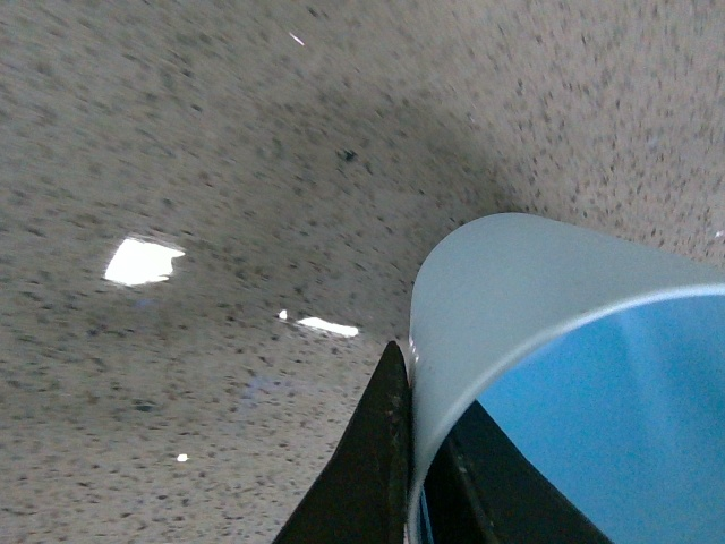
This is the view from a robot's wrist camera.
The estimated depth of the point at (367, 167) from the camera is 14.2 centimeters.
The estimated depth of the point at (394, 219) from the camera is 14.8 centimeters.
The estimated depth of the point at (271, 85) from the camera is 12.9 centimeters.
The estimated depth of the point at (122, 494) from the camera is 14.3 centimeters.
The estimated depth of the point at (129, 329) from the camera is 13.3 centimeters.
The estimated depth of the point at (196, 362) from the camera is 14.1 centimeters.
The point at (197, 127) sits 12.6 centimeters from the camera.
